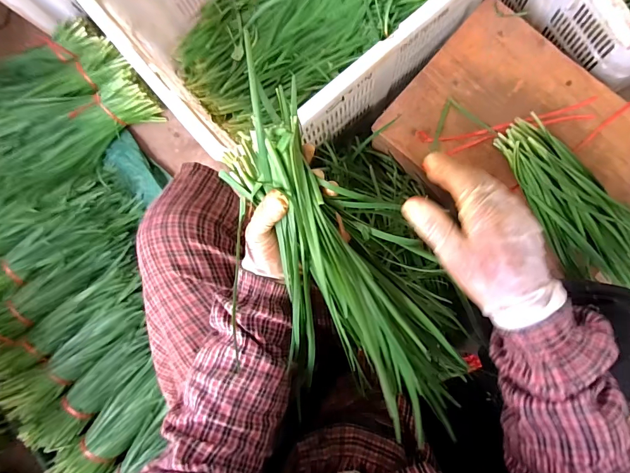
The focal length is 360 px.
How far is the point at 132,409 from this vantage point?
807 millimetres

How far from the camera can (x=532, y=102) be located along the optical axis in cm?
58.9

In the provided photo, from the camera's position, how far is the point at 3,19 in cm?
107.2

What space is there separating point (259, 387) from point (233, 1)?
0.784 m

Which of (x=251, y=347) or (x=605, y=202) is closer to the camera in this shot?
(x=251, y=347)

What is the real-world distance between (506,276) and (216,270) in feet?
0.999

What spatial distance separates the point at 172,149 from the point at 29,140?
0.300m

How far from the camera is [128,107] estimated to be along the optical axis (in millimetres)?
903

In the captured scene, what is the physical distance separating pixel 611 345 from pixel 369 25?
749mm

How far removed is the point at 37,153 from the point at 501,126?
100.2 centimetres

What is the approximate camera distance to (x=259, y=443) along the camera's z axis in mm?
362

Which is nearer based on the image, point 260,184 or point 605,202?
point 260,184

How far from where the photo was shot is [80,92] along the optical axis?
3.073 feet

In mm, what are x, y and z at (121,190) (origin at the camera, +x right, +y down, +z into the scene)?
(-465, -112, 935)

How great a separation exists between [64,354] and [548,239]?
0.985m

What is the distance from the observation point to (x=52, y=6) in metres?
0.886

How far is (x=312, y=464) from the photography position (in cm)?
39.0

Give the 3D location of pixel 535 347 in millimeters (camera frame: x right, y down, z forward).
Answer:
(176, 88, 272)

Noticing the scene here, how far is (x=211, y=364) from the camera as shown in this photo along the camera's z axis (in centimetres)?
38.0

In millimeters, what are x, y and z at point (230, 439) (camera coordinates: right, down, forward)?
(-79, 194, 354)

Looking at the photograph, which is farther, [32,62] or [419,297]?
[32,62]

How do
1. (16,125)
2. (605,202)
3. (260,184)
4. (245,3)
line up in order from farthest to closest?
(16,125)
(245,3)
(605,202)
(260,184)

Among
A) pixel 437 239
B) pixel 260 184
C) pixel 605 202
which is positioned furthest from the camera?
pixel 605 202
